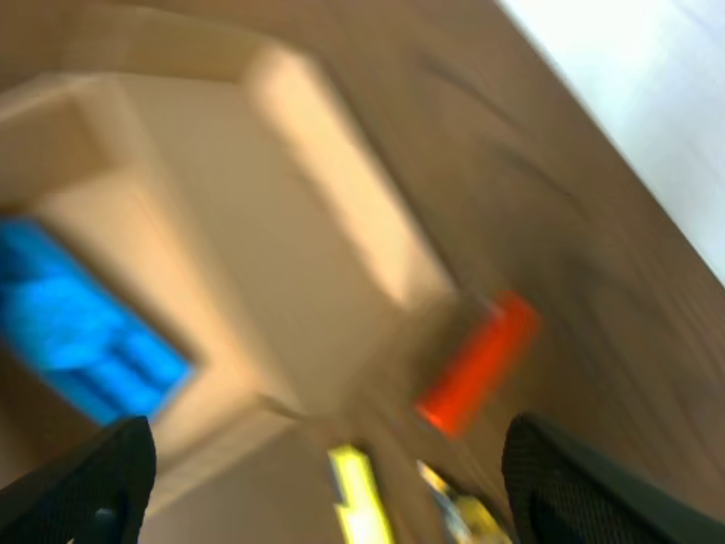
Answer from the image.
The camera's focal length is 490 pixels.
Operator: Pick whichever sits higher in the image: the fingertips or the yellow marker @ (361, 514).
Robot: the fingertips
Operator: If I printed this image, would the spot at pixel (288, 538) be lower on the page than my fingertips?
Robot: yes
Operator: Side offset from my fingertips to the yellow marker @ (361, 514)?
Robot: right by 22 mm
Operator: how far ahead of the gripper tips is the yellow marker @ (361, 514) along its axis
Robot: about 141 mm
